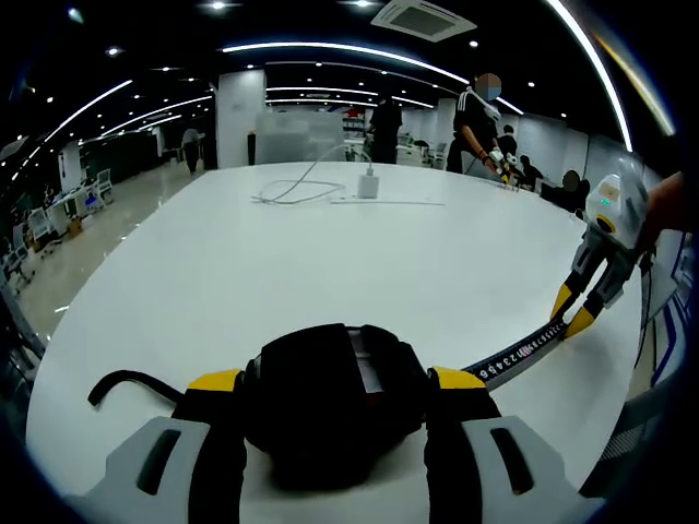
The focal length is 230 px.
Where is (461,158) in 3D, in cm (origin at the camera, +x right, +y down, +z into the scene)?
(72.1, -66.5, 118.3)

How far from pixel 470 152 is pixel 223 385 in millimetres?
1534

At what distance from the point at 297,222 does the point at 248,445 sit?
333 millimetres

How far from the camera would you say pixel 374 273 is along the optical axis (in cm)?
26.6

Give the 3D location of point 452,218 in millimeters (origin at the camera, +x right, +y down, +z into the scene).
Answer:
(236, -104, 459)

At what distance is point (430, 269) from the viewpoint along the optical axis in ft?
0.93

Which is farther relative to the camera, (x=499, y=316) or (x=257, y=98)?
(x=257, y=98)

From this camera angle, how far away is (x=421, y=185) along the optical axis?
2.349 ft

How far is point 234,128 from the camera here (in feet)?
10.91

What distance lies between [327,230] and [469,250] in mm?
233

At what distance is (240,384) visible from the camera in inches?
3.40

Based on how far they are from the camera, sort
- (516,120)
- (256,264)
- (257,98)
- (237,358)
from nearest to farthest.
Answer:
(237,358) < (256,264) < (257,98) < (516,120)

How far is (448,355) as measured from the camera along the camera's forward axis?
0.565 feet

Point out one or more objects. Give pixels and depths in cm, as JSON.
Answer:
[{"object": "black tape measure case", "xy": [333, 409], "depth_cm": 6.5}]

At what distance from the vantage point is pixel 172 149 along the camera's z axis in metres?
3.64

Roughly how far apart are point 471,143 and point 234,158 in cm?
399.7

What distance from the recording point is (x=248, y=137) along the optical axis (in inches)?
138.47

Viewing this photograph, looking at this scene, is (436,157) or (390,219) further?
(436,157)
